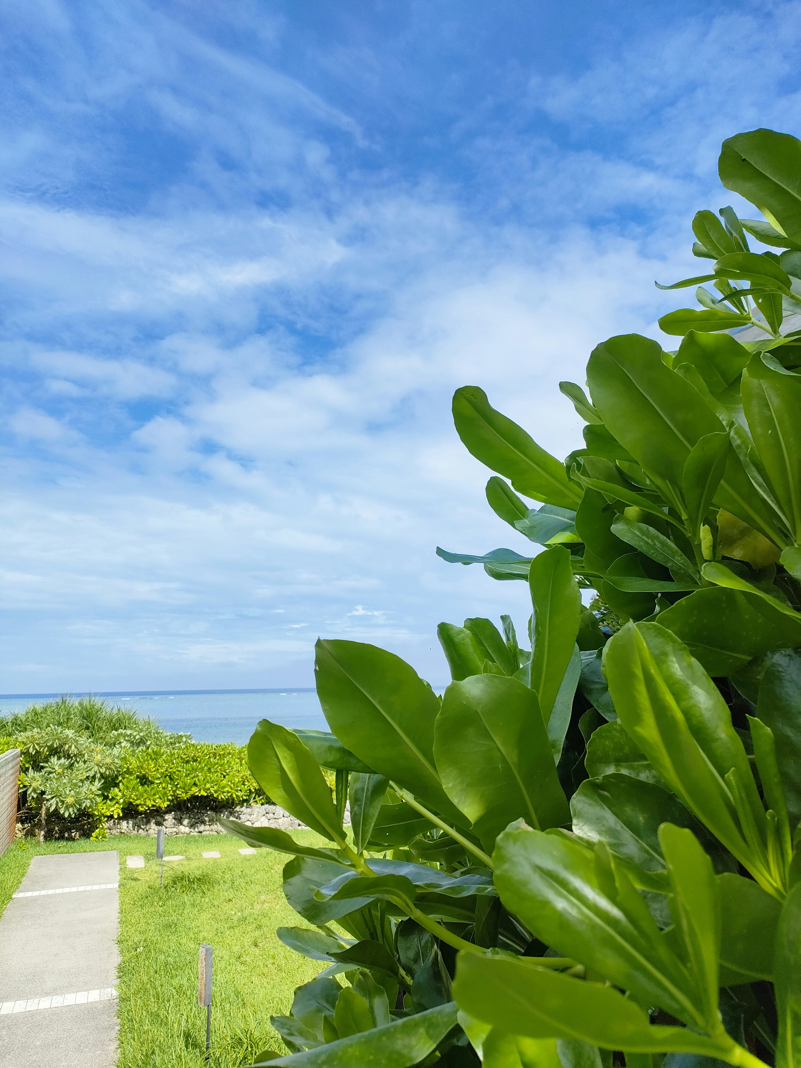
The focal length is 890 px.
shallower of the plant stem at pixel <443, 826> and the large glossy green leaf at pixel <561, 1006>:
the large glossy green leaf
distance the large glossy green leaf at pixel <561, 1006> to the plant stem at pixel <443, 826>:
14.9 centimeters
